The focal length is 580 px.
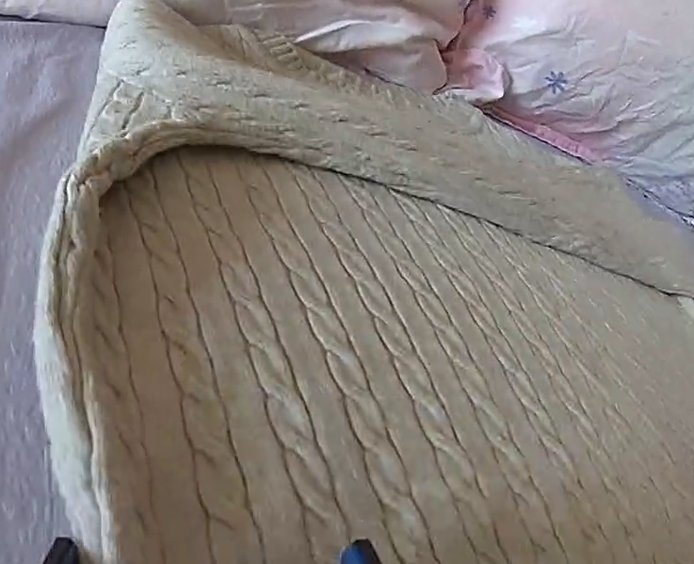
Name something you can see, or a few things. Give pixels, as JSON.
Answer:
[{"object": "cream cable-knit sweater", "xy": [362, 383]}]

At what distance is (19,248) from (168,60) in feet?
0.47

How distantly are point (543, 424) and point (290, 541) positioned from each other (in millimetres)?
122

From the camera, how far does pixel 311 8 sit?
413mm

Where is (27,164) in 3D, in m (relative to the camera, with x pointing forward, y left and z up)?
(0.205, 0.123, 0.054)

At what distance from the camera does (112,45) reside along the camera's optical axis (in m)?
0.28

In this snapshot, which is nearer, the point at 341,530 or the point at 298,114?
the point at 341,530

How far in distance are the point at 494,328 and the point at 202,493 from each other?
0.510 ft

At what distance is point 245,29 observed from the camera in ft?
1.28

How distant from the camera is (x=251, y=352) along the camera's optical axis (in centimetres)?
17.2

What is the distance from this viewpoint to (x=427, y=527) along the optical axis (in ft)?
0.49

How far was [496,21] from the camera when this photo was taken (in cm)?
52.6

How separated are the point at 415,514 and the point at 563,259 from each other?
24.0 cm

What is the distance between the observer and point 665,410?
0.881ft

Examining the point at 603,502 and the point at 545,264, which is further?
the point at 545,264

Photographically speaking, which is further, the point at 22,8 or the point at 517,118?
the point at 517,118

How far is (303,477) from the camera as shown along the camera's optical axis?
5.68 inches

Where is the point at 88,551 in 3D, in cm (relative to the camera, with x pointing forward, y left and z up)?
(9.6, 5.0, -5.2)
